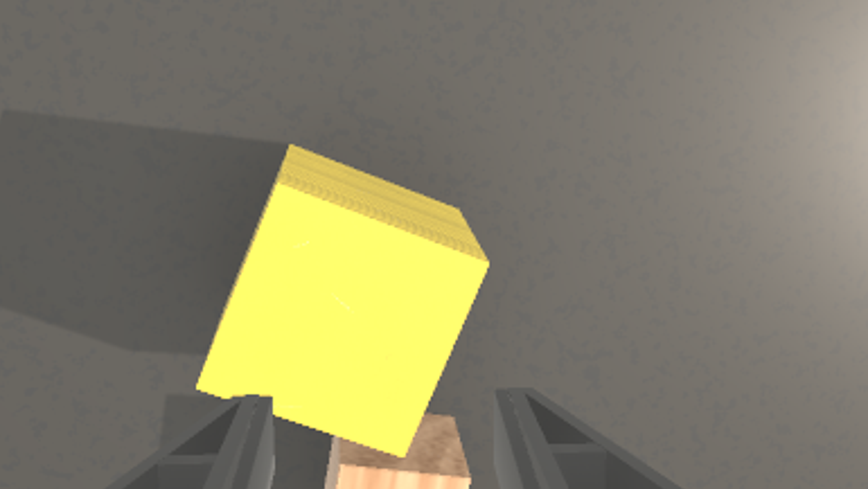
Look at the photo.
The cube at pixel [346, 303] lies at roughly 0.192 m from the camera.
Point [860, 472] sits 0.271 m from the camera.
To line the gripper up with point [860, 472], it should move 0.150 m to the right and 0.086 m down.
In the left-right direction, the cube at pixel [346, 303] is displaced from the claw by 0.008 m to the left.
